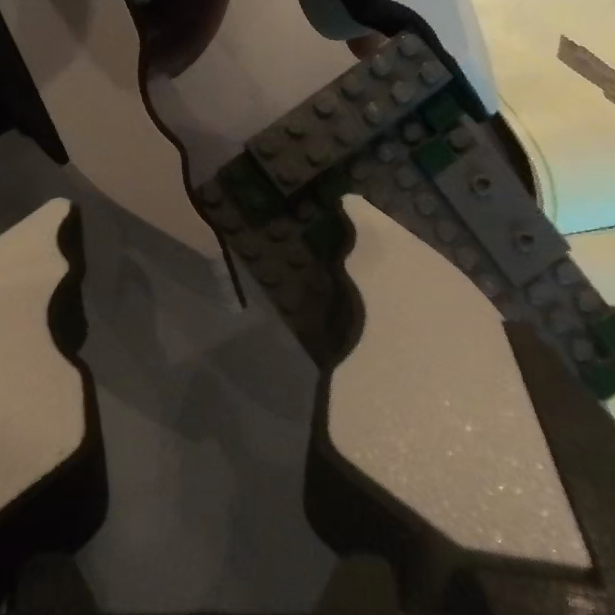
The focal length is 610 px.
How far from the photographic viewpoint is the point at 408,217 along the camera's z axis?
0.148 m

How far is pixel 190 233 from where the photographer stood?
0.137m

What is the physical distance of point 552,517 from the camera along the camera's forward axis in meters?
0.073

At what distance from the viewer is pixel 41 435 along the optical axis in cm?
7.1

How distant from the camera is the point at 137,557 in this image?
20.7 cm

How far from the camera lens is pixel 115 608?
0.657 feet
